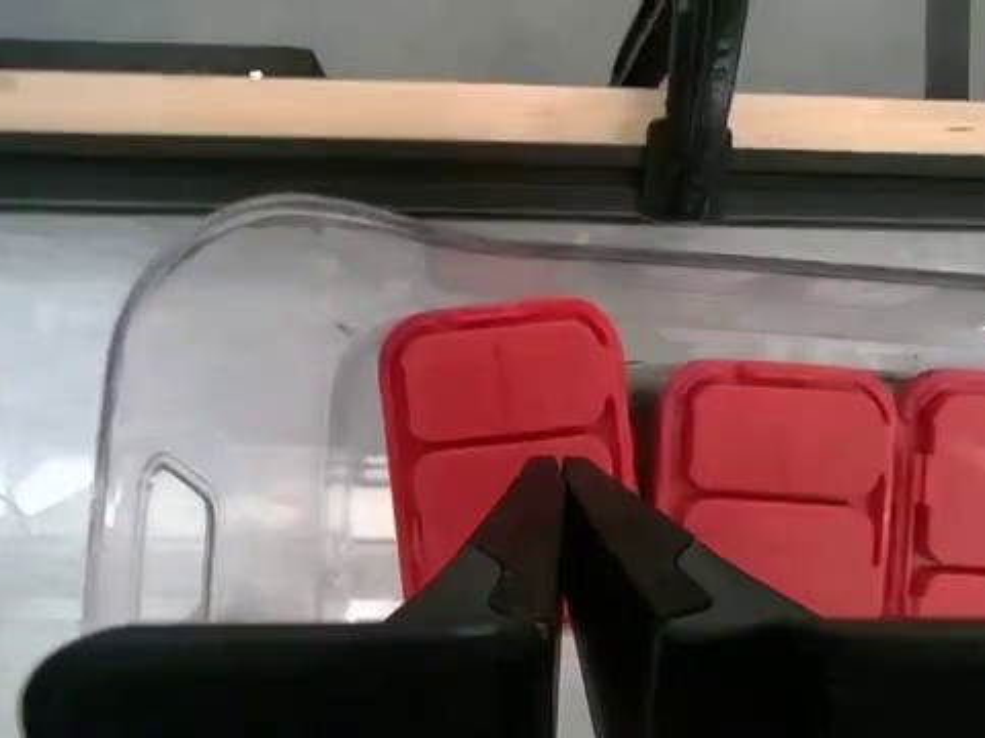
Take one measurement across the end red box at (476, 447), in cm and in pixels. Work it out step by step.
True size ≈ 4.7 cm
Opposite edges: (388, 457), (629, 431)
Size in pixels = sqrt((629 - 388)^2 + (457 - 431)^2) = 242 px
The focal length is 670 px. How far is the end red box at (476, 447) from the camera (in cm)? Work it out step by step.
Depth = focal length * true size / size in pixels = 670 * 4.7 / 242 = 13.0 cm
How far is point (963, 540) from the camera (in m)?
0.134
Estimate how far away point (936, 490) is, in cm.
13.4
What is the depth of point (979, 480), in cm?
13.5
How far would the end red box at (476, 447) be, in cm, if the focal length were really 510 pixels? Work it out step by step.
Depth = focal length * true size / size in pixels = 510 * 4.7 / 242 = 9.9 cm
